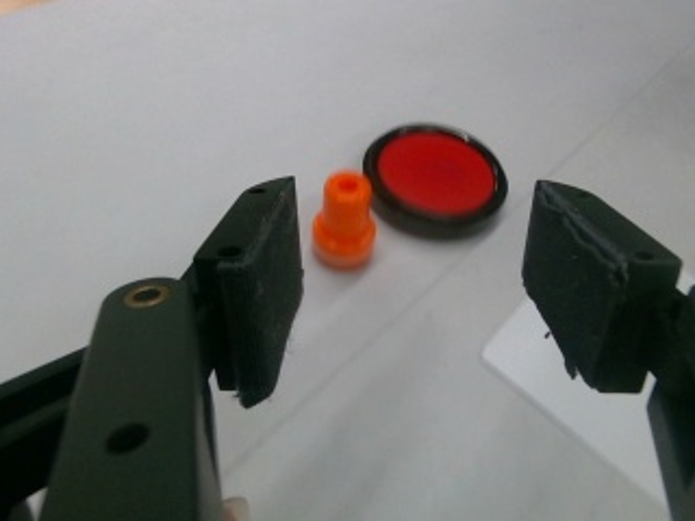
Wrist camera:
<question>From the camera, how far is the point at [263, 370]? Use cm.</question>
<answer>about 8.6 cm</answer>
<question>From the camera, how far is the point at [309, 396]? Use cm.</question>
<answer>about 16.2 cm</answer>
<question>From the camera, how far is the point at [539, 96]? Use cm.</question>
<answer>about 28.6 cm</answer>
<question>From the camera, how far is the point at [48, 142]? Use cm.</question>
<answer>about 22.7 cm</answer>
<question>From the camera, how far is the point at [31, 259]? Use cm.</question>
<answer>about 18.7 cm</answer>
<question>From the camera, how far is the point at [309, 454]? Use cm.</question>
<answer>about 15.0 cm</answer>
